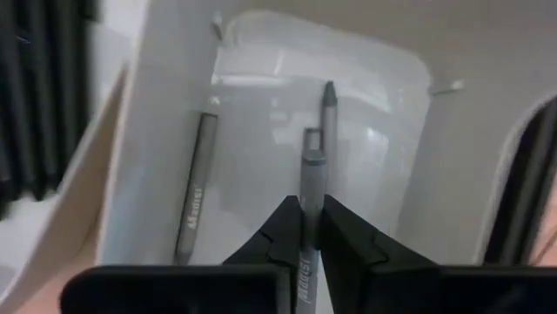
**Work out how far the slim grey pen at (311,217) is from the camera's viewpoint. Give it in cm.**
About 9.7 centimeters.

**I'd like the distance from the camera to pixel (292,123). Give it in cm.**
The depth is 15.6 centimeters.

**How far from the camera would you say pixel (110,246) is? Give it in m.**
Roughly 0.077 meters.

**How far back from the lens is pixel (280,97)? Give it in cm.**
Around 15.4 centimeters.

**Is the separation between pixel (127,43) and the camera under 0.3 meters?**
Yes.

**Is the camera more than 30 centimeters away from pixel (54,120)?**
No.

